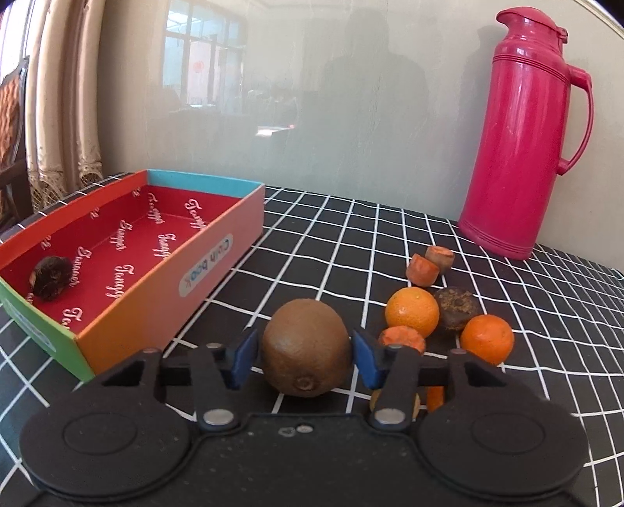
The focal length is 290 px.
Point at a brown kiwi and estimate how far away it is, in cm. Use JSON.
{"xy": [306, 347], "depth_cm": 11.9}
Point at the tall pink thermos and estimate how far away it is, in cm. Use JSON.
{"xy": [523, 156], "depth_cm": 27.8}
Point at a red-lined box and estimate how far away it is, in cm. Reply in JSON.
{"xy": [218, 250], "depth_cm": 21.4}
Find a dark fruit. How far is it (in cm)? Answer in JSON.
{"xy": [456, 314], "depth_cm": 19.2}
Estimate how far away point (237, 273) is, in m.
0.248
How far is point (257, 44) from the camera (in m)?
0.386
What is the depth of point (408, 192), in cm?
45.4
